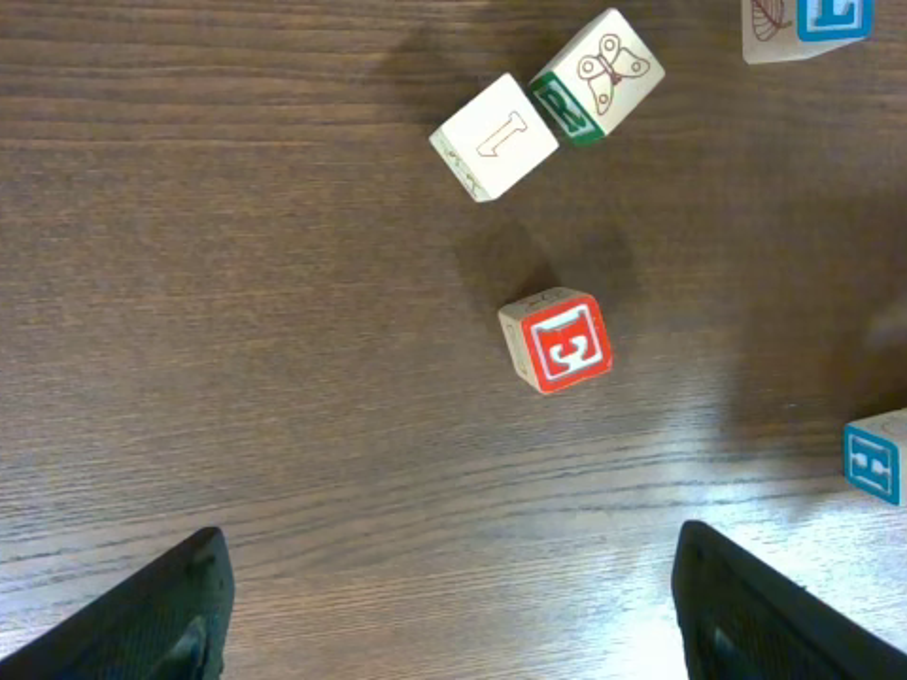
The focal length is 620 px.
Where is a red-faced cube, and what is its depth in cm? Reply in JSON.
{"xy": [554, 329], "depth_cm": 22.2}
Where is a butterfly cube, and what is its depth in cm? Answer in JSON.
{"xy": [592, 85], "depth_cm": 20.8}
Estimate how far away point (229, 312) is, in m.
0.23
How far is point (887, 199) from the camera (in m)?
0.27
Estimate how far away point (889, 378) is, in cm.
29.1
